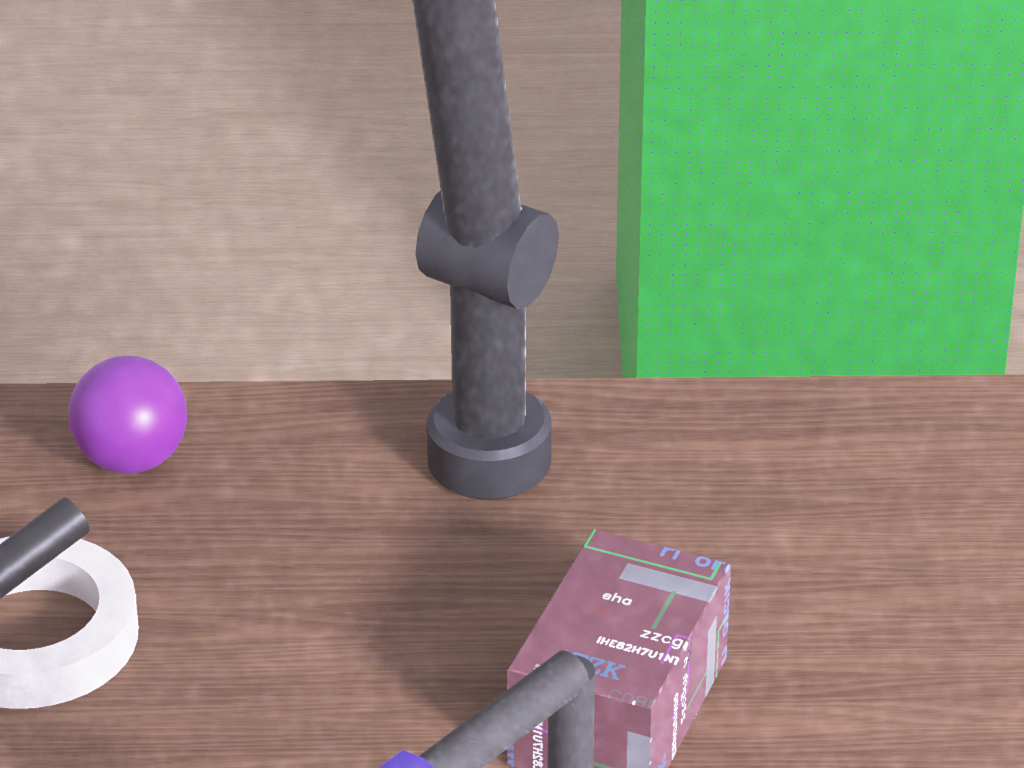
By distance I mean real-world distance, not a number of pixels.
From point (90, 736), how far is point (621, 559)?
0.29 m

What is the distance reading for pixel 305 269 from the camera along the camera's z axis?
3412mm

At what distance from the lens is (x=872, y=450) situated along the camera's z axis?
188.5 cm

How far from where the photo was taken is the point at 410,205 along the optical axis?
3.50m

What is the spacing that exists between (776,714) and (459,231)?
12.03 inches

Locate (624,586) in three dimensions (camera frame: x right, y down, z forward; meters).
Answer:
(0.058, 0.104, 1.689)

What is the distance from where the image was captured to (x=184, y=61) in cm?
374.0

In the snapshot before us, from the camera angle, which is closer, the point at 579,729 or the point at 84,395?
the point at 579,729

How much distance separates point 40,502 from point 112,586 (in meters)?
0.12

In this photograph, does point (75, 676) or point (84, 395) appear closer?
point (75, 676)

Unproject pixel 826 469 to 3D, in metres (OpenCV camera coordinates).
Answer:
(0.179, 0.049, 1.871)

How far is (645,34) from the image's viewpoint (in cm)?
273.0

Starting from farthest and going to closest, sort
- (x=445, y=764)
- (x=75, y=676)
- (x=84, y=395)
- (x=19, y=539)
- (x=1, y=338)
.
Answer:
(x=1, y=338) → (x=84, y=395) → (x=75, y=676) → (x=19, y=539) → (x=445, y=764)

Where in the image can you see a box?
(632, 646)

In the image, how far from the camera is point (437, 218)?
1.77 meters

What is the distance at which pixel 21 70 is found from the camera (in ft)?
12.22

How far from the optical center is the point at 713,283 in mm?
2884

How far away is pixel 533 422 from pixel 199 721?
0.27 meters
